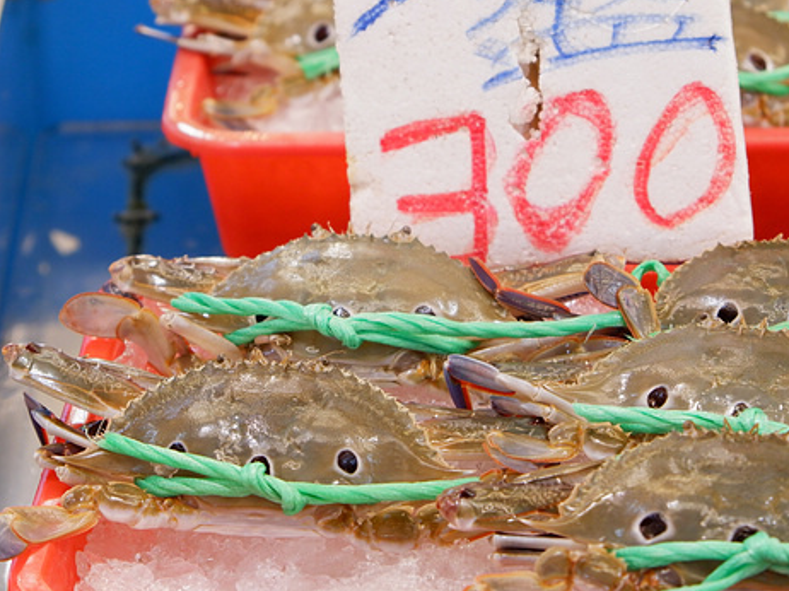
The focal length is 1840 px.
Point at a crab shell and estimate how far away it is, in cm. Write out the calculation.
Position in the image: (270, 427)
Edge pixels: (55, 458), (420, 431)
Size in pixels = sqrt((420 - 55)^2 + (458 - 431)^2) = 366 px
True size ≈ 12.9 cm
Depth = focal length * true size / size in pixels = 1840 * 12.9 / 366 = 64.9 cm
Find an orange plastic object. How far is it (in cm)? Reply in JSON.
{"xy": [777, 156], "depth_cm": 79.7}
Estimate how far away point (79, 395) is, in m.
0.69
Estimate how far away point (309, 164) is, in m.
0.81
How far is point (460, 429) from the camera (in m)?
0.67
